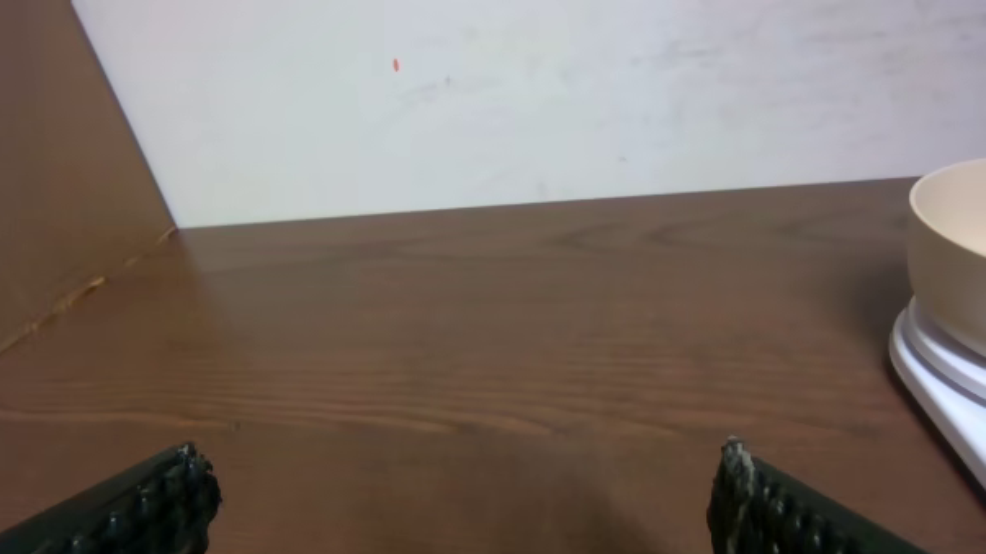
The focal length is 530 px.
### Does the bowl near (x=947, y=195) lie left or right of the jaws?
right

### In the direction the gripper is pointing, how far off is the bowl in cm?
24.1 cm

